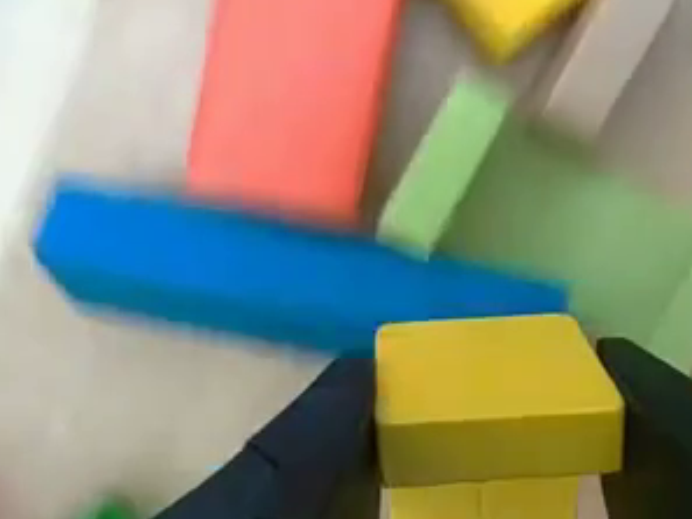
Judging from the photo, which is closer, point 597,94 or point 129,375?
point 597,94

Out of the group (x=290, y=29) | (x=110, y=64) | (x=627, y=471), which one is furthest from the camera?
(x=110, y=64)

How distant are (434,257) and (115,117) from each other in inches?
2.78

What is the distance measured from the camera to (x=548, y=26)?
14.5 centimetres

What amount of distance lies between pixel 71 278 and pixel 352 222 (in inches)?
1.92

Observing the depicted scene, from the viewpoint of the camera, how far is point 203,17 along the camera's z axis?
150 millimetres

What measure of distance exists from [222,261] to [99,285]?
0.02 metres

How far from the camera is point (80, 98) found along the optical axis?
0.15 meters

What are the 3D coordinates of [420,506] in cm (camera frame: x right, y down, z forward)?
(1.0, 3.2, 9.6)

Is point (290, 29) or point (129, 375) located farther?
point (129, 375)

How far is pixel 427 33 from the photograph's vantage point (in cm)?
14.8

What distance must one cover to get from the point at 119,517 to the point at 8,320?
0.154ft

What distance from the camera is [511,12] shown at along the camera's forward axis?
0.13 m

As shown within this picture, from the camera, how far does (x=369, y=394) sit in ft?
0.29

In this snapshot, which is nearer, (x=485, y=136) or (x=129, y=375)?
(x=485, y=136)

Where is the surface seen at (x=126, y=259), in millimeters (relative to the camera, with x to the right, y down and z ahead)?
(-36, 0, 128)

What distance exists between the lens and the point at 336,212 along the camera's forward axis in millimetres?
124

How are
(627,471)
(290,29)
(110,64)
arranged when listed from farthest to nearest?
1. (110,64)
2. (290,29)
3. (627,471)

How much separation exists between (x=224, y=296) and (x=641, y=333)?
72 millimetres

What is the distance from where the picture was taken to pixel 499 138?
12.6cm

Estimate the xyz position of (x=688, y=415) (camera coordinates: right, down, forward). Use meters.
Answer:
(0.037, 0.017, 0.079)

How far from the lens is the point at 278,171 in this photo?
0.12m

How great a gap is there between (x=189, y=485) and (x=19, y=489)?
0.04m
